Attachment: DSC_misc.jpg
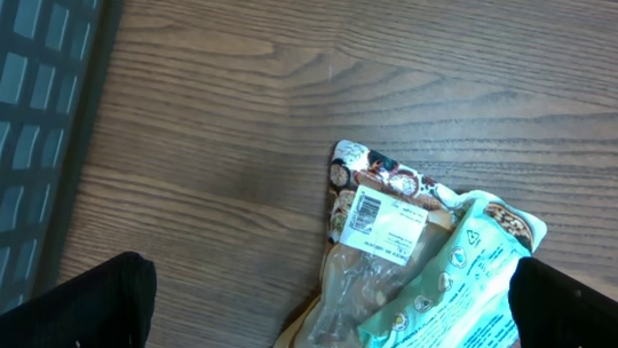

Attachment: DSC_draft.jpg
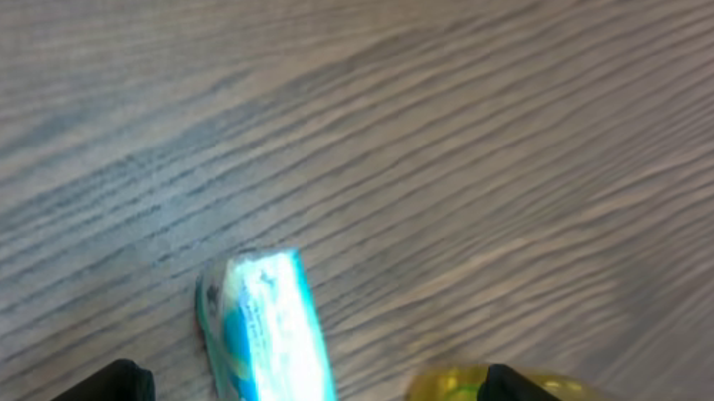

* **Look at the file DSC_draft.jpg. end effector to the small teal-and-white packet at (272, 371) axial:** 3 cm
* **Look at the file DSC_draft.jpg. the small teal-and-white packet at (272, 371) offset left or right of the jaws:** 1 cm left
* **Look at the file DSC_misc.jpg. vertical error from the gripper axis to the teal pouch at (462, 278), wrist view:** 10 cm down
